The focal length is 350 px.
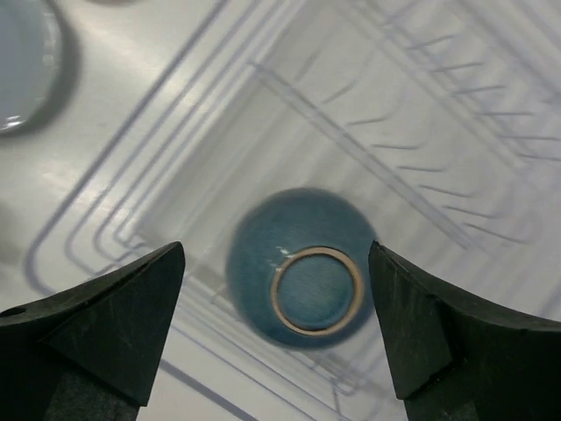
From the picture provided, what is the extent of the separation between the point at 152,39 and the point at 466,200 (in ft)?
1.104

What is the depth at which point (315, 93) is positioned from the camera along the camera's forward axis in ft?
1.056

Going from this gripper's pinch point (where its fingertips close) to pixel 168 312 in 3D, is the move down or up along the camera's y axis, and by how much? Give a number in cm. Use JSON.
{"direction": "down", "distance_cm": 2.2}

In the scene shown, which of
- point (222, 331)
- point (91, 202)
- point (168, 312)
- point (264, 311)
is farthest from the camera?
point (222, 331)

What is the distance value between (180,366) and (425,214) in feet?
0.938

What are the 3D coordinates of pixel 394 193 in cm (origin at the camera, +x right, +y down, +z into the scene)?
(10.5, -1.5, 34.0)

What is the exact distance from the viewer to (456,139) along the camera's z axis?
0.342 meters

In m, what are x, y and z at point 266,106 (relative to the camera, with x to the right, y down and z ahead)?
(-0.020, -0.095, 0.318)

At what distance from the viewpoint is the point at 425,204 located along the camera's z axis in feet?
1.132

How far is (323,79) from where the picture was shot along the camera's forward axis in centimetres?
32.1

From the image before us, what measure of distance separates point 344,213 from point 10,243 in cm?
29.5

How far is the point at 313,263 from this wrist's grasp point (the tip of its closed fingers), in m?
0.099

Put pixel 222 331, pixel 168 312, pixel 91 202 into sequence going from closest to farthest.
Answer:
pixel 168 312
pixel 91 202
pixel 222 331

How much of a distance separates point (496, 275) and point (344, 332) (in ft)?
0.682

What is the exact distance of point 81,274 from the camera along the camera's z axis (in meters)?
0.315

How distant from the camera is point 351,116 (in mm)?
328

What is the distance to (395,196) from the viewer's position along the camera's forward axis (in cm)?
34.1

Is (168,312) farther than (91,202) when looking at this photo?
No

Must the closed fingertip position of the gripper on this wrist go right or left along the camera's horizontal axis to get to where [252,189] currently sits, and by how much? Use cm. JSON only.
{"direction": "left", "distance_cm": 2.8}

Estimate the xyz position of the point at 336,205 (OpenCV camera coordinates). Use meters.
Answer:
(0.037, -0.003, 0.264)

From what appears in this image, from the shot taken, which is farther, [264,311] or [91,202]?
[91,202]

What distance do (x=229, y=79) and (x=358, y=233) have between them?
18.0cm

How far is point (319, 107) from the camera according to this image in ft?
1.062

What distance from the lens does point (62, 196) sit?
306mm

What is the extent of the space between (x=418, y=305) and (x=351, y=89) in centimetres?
27.2

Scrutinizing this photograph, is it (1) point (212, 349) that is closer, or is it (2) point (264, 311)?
(2) point (264, 311)

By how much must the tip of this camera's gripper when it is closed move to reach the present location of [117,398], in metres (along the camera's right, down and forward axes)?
(-0.041, 0.034, -0.056)
